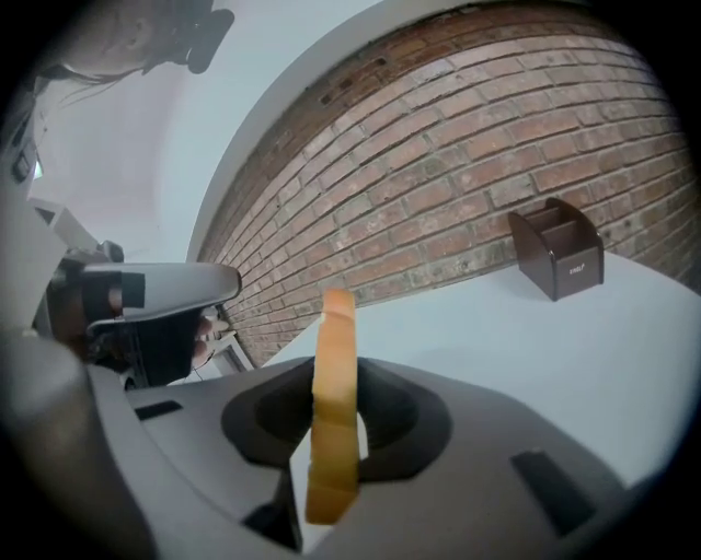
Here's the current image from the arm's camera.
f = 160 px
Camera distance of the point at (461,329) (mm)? Estimated at 216 millimeters.
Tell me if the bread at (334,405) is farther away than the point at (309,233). no
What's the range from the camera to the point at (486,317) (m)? Somewhere near 0.206 meters.
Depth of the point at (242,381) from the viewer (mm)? Depth: 64 millimeters.
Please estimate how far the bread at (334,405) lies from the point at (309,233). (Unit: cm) It's about 49.1 centimeters.
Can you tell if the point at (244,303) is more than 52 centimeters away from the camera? yes
